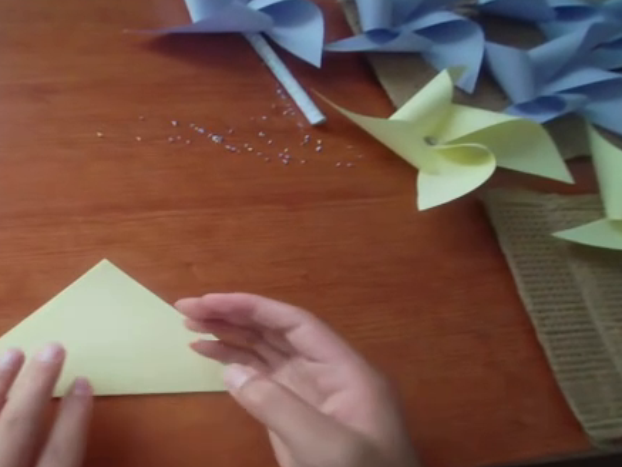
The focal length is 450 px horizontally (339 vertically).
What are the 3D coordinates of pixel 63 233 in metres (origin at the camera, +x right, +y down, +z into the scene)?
(-0.145, -0.001, 0.249)

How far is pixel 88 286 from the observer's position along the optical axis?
242mm

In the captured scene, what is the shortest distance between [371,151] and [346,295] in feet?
0.493

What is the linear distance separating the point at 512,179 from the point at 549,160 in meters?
0.025

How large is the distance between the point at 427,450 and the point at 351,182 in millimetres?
231

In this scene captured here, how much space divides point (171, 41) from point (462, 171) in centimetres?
25.1

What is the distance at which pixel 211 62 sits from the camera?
0.362 metres

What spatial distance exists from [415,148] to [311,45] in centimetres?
13.0

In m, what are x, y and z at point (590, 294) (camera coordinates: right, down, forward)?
(0.178, 0.059, 0.425)

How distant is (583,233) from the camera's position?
1.422 ft

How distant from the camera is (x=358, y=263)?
345mm

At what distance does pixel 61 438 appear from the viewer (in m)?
0.169

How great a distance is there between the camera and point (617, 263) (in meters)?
0.447

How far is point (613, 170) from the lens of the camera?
0.445m

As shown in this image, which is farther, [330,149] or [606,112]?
[606,112]

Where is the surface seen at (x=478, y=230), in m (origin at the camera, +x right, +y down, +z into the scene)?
(0.108, -0.001, 0.406)

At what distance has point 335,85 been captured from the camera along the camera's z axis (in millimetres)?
417

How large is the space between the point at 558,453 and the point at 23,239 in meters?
0.369

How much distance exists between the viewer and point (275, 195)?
0.337 metres
